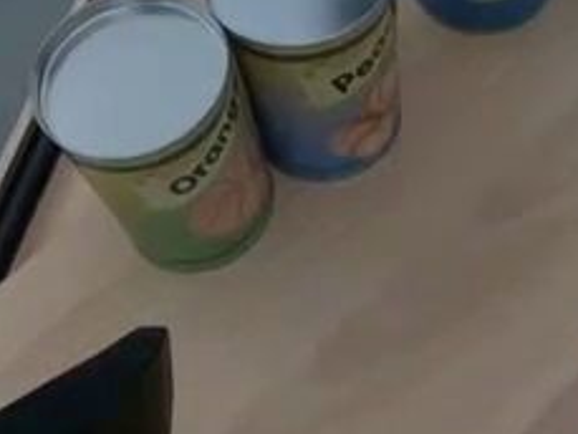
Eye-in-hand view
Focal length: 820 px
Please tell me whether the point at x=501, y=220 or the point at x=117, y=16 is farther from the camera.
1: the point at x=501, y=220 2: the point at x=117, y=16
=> 1
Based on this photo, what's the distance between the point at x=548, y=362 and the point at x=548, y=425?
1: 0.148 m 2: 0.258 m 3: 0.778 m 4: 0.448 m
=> 1
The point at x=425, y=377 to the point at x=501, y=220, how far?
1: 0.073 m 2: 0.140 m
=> 1
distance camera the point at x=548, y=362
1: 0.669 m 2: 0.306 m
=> 2
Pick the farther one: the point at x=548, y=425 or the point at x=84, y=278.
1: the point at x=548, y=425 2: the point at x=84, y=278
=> 1
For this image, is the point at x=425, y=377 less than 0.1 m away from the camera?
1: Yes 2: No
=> 2
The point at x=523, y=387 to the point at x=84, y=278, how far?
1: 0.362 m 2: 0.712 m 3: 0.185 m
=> 3
